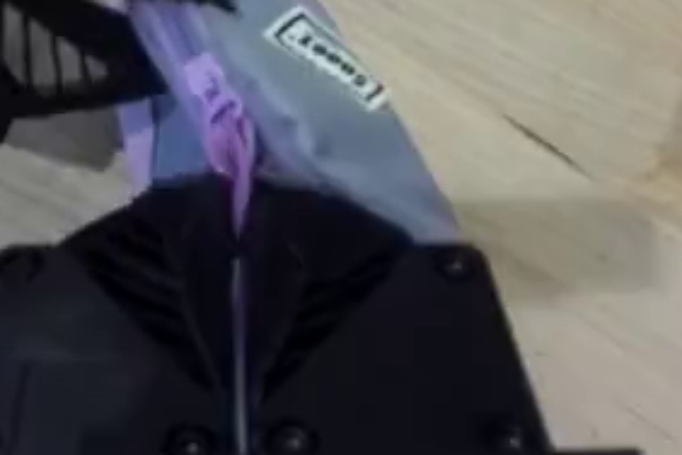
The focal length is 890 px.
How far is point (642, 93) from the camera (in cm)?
30.8
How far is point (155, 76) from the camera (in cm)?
23.6
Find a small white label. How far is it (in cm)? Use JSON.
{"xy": [298, 32], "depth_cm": 24.6}
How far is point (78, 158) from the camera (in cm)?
31.1
